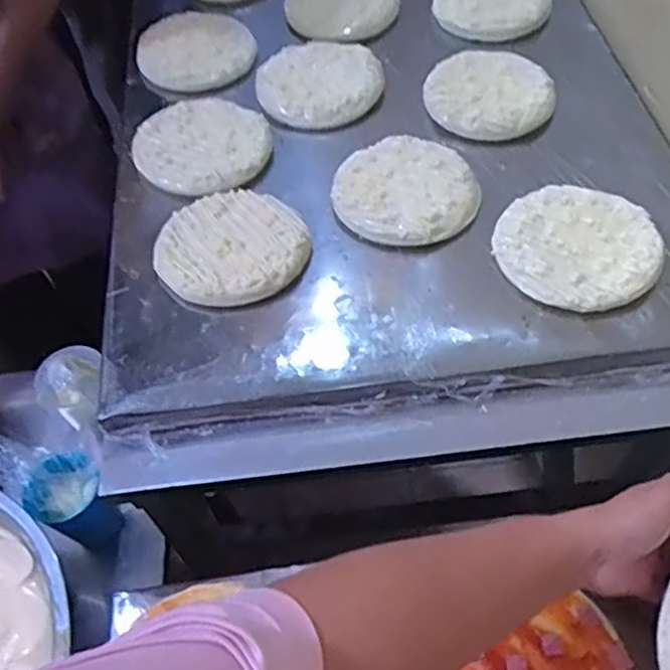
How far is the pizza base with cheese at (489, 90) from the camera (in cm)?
78.5
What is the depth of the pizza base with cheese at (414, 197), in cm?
69.6
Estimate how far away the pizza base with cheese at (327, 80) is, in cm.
82.1
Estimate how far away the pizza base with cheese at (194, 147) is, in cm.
74.6
